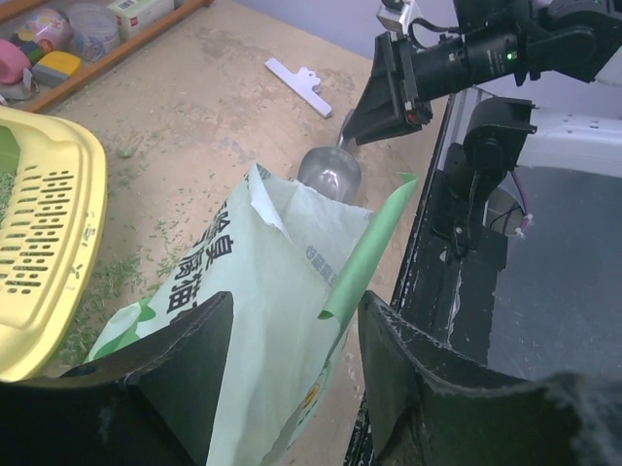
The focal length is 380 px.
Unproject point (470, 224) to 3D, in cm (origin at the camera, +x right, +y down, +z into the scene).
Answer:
(21.7, -1.6, 52.9)

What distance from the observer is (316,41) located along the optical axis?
2.342 ft

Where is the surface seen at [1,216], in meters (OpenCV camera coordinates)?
(-0.317, -0.019, 0.377)

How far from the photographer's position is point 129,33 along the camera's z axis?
55.6cm

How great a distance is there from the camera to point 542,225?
0.567 metres

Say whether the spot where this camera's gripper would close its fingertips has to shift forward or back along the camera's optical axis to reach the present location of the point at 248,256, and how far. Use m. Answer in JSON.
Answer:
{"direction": "forward", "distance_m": 0.075}

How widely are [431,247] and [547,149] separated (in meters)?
0.176

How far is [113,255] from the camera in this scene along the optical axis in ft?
1.320

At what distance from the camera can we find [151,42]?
0.600 meters

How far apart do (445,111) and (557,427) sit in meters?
0.729

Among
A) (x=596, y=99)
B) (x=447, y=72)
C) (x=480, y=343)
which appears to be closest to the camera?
(x=447, y=72)

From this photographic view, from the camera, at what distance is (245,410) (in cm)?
19.2

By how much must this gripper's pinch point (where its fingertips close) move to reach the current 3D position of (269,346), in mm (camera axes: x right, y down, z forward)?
(-16, 34, 53)

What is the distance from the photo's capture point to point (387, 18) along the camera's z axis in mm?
430

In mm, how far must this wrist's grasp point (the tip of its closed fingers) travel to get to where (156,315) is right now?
135

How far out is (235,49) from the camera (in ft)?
2.114

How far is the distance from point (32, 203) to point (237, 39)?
47.9cm

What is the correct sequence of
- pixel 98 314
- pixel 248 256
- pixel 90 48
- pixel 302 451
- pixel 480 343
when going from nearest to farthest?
pixel 248 256
pixel 302 451
pixel 98 314
pixel 480 343
pixel 90 48

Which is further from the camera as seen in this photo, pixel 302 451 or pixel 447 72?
pixel 447 72

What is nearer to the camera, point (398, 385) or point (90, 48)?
point (398, 385)

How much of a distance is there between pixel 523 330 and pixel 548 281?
9.8cm

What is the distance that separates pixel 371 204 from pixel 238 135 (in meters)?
0.212

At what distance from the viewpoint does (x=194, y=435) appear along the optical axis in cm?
10.0

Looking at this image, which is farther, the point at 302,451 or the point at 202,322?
the point at 302,451

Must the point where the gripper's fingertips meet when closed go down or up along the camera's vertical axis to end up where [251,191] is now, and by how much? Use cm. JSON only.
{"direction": "up", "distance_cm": 5.2}

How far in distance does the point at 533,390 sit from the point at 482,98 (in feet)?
2.630

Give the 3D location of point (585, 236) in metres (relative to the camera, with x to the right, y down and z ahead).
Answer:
(0.415, 0.000, 0.576)
